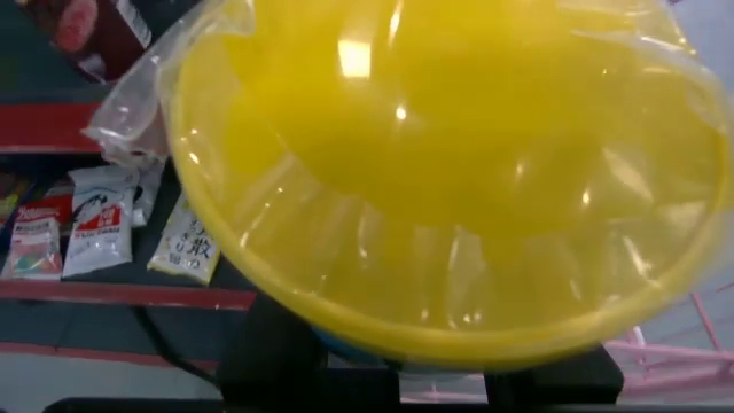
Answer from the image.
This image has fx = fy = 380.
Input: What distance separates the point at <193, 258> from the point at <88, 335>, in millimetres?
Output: The Euclidean distance from the point at <193, 258> to the point at <88, 335> measures 698 mm.
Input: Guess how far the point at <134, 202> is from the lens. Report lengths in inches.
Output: The point at <134, 202> has a depth from the camera of 29.5 in.
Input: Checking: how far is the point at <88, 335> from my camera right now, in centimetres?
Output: The range from the camera to the point at <88, 335> is 109.0 cm.
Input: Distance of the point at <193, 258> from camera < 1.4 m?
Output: yes
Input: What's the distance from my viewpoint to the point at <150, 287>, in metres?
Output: Measured from the camera, the point at <150, 287> is 0.685 m away.
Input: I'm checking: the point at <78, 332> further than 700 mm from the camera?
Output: yes
